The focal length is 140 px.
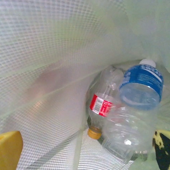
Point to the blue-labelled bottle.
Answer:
(141, 85)

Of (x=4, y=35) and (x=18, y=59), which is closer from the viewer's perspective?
(x=4, y=35)

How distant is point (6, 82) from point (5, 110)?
3.2 centimetres

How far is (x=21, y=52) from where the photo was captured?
0.383 ft

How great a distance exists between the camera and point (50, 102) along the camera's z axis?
20.7 cm

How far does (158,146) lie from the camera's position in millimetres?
86

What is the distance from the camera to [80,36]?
14.0 cm

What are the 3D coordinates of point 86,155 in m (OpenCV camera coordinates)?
(0.003, 0.133, 0.260)

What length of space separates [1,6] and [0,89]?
73 mm

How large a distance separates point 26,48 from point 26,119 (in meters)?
0.096

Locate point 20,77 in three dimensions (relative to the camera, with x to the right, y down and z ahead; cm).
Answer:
(-6.4, -0.8, 13.7)

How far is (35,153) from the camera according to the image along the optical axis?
182mm

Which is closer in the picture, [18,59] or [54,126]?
[18,59]

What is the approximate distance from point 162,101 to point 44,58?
257mm

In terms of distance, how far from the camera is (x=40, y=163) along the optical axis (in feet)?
0.604

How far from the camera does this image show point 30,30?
0.344 ft

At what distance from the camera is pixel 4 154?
0.244 ft

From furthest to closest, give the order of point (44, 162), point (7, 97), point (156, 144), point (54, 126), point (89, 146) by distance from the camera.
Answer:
point (89, 146) → point (54, 126) → point (44, 162) → point (7, 97) → point (156, 144)
